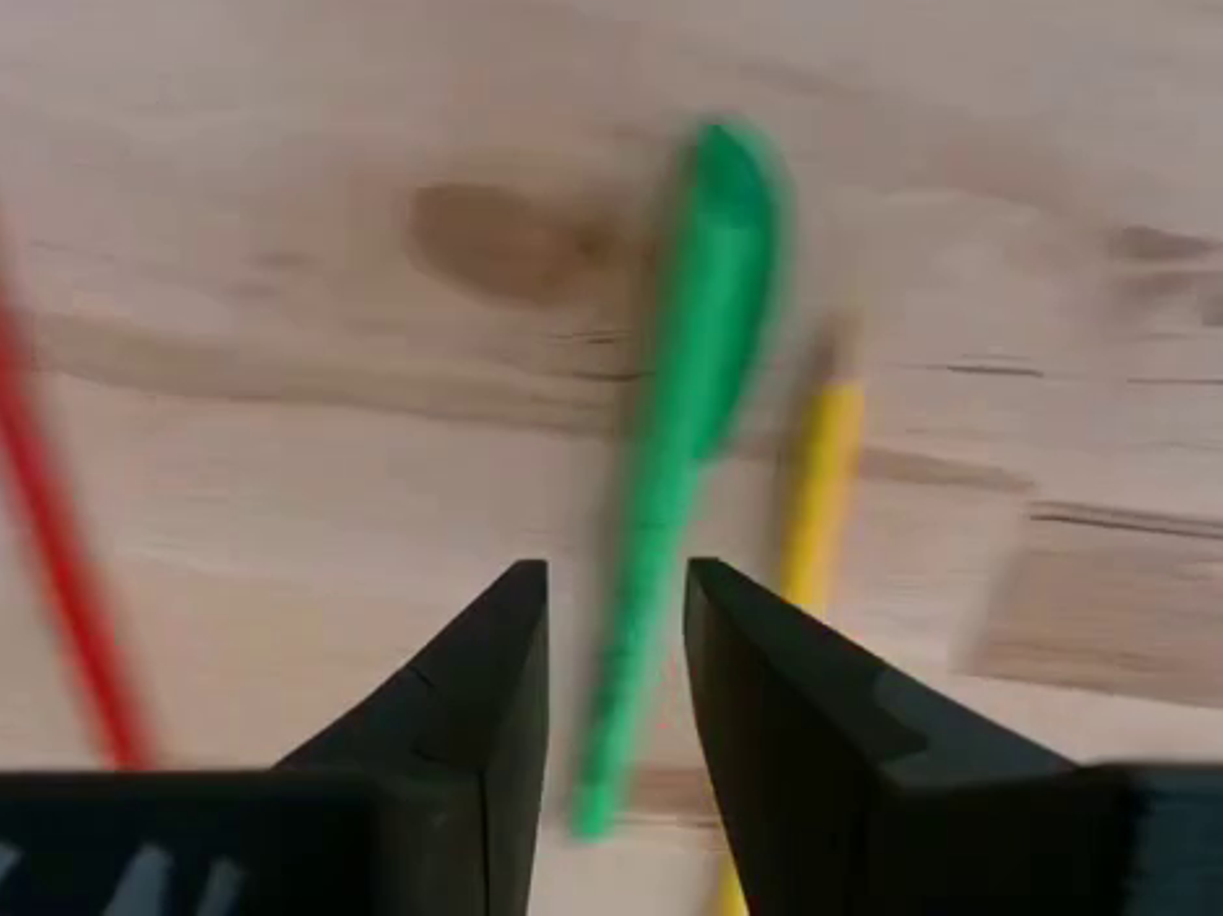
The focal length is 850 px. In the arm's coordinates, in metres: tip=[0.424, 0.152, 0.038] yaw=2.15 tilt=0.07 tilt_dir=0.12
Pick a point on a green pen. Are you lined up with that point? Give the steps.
Green pen: at (688, 422)
Going straight down, the gripper lands at: (614, 463)
Gap right in the picture ≈ 0.011 m
Gap up in the picture ≈ 0.010 m
Picture right, in the arm's axes = (cos(yaw), sin(yaw)) = (cos(2.15), sin(2.15)) = (-0.547, 0.837)
Picture up, in the arm's axes = (-sin(yaw), cos(yaw)) = (-0.837, -0.547)
Move = gap right × picture right + gap up × picture up = 0.011 × (-0.547, 0.837) + 0.010 × (-0.837, -0.547) = (-0.014, 0.004) m
Goal = tip + move = (0.424, 0.152) + (-0.014, 0.004) = (0.410, 0.156) m
Length of the move = √((-0.014)² + 0.004²) = 0.015 m
Lined up (within 0.02 m)? 0.015 < 0.02, so yes
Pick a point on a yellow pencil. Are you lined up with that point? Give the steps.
Yellow pencil: at (815, 487)
Going straight down, the gripper lands at: (614, 463)
Gap right in the picture ≈ 0.035 m
Gap up in the picture ≈ -0.004 m
Picture right, in the arm's axes = (cos(yaw), sin(yaw)) = (cos(2.15), sin(2.15)) = (-0.547, 0.837)
Picture up, in the arm's axes = (-sin(yaw), cos(yaw)) = (-0.837, -0.547)
Move = gap right × picture right + gap up × picture up = 0.035 × (-0.547, 0.837) + (-0.004) × (-0.837, -0.547) = (-0.016, 0.031) m
Goal = tip + move = (0.424, 0.152) + (-0.016, 0.031) = (0.408, 0.183) m
Length of the move = √((-0.016)² + 0.031²) = 0.035 m
Lined up (within 0.02 m)? 0.035 ≥ 0.02, so no
